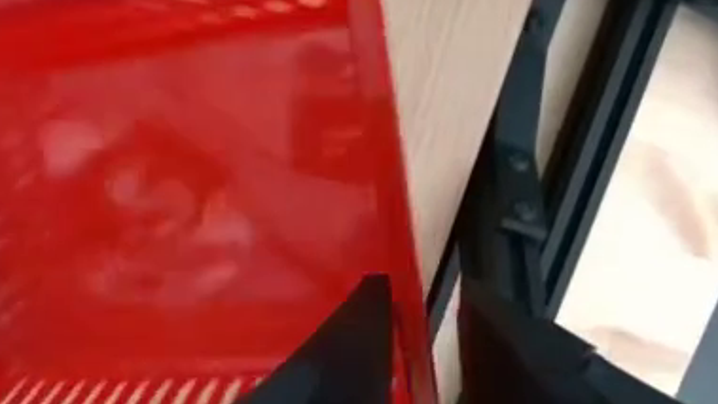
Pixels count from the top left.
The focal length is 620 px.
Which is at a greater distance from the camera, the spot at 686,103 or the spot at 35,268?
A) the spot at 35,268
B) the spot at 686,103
B
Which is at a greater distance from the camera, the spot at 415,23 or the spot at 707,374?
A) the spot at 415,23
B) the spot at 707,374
B
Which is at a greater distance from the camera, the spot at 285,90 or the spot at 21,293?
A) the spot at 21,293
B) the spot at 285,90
A
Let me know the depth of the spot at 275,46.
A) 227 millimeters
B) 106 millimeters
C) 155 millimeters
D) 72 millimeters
C
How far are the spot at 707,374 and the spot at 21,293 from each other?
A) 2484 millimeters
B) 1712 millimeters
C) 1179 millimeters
B
